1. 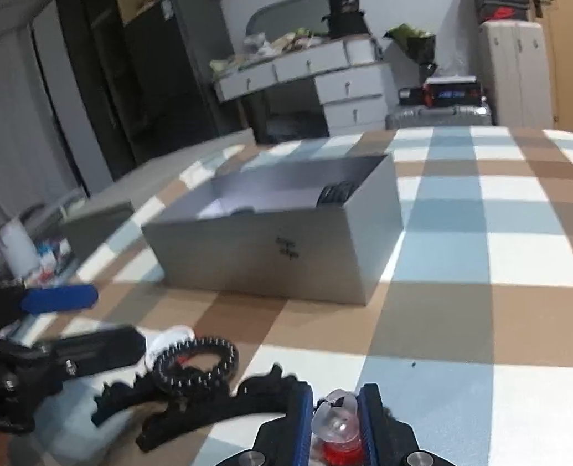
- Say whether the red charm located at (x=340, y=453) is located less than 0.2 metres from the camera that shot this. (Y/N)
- Y
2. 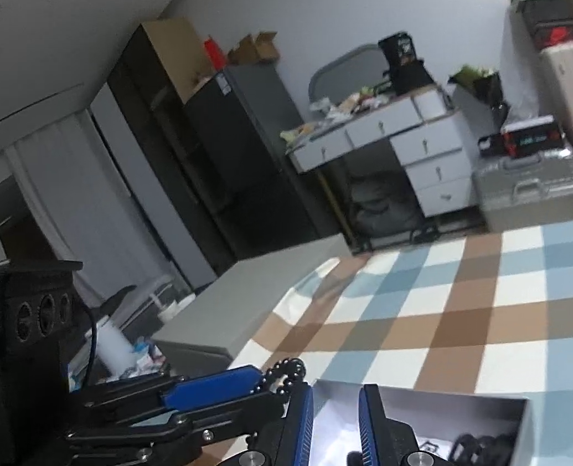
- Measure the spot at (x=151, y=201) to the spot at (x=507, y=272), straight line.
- It comes to 3.164 metres.
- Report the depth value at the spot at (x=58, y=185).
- Looks like 2.904 metres.
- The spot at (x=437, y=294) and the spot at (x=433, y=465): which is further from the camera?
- The spot at (x=437, y=294) is deeper.
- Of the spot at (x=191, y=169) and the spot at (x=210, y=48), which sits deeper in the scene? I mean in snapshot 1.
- It's the spot at (x=210, y=48).
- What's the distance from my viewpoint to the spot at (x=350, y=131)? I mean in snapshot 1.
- Close to 1.761 metres.
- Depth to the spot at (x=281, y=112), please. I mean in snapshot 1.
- That's 2.270 metres.
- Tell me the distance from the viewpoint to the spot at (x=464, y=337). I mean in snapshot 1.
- Looks like 0.146 metres.
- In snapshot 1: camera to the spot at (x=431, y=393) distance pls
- The depth is 0.125 metres.
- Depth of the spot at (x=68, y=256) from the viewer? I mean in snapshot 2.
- 2.839 metres or so.
